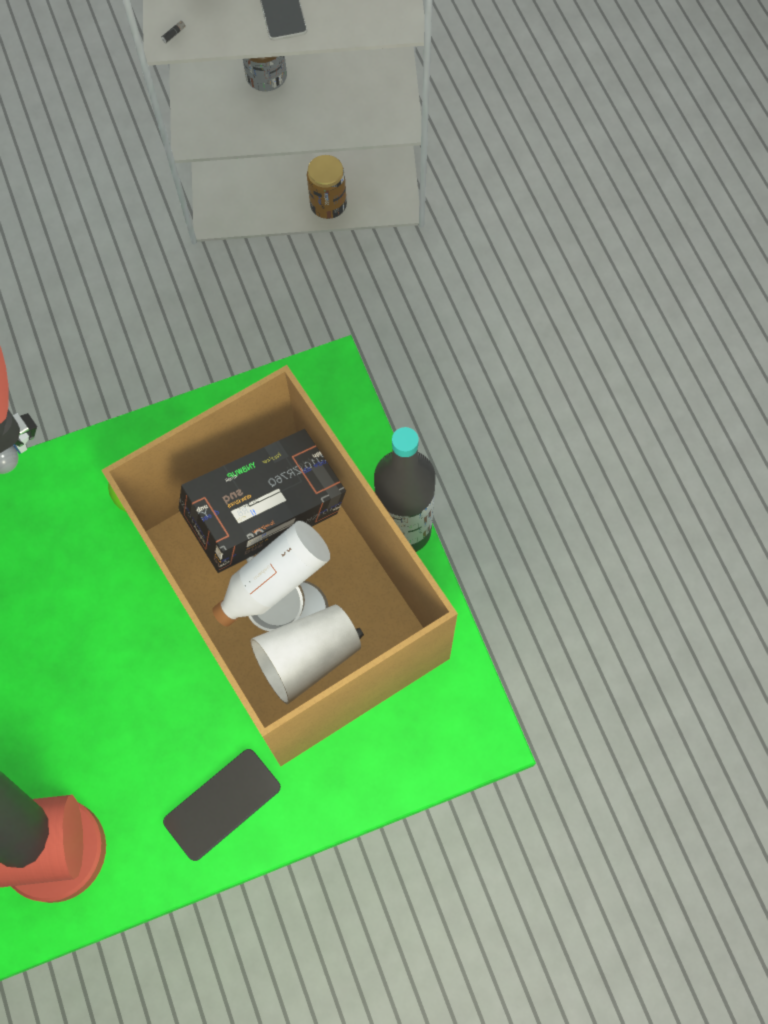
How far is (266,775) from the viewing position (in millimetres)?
1526

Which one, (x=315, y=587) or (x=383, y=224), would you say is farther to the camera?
(x=383, y=224)

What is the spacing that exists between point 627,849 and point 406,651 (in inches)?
43.06

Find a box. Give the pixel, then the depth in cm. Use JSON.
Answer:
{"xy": [260, 499], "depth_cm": 146.1}

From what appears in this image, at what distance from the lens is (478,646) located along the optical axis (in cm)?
159.0

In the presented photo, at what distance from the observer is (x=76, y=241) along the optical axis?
2.757 meters

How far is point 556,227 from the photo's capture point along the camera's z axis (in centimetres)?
275.7

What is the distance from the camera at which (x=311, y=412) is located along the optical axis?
1.478 m

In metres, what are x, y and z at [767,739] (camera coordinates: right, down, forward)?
(0.747, 0.443, 2.344)

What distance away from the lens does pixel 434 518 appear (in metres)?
2.512

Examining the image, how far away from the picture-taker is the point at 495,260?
272.8cm

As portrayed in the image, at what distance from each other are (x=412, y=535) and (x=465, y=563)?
3.027 feet

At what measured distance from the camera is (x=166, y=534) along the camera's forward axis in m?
1.647

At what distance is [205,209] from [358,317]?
45.2 centimetres

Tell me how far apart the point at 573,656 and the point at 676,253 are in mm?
976

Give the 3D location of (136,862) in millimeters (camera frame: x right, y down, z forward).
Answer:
(-308, 436, 1498)

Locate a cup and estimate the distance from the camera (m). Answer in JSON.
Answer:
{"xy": [305, 651], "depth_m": 1.416}

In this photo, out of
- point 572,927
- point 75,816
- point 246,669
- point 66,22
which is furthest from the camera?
point 66,22
